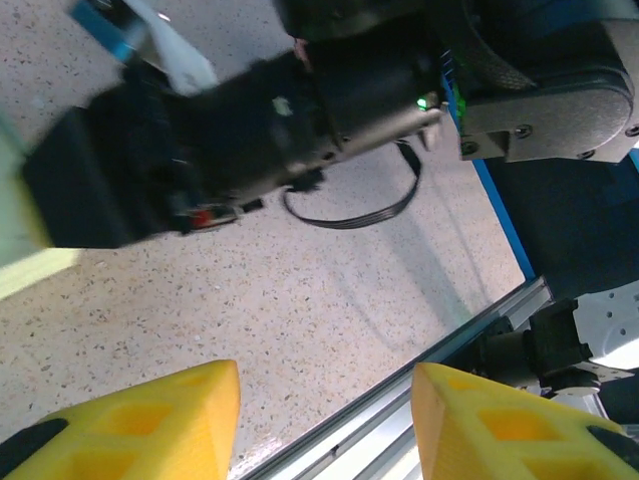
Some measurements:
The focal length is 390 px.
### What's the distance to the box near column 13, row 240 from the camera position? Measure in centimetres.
16.0cm, roughly.

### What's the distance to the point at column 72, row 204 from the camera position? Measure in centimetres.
15.4cm, roughly.

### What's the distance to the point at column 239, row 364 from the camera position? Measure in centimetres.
28.8cm, roughly.

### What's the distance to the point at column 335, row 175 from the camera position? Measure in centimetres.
43.9cm, roughly.

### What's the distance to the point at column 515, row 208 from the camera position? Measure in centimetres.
74.5cm, roughly.

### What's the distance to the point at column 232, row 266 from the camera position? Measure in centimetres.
31.4cm, roughly.

